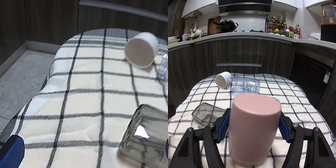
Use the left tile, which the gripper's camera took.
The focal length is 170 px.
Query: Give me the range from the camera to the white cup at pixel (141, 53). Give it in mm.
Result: Around 350 mm.
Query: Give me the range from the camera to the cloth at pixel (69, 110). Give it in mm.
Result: Around 264 mm.
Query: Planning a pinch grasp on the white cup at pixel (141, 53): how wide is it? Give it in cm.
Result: 6.5 cm wide.
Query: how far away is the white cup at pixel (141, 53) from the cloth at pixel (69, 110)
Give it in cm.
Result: It comes to 19.3 cm.
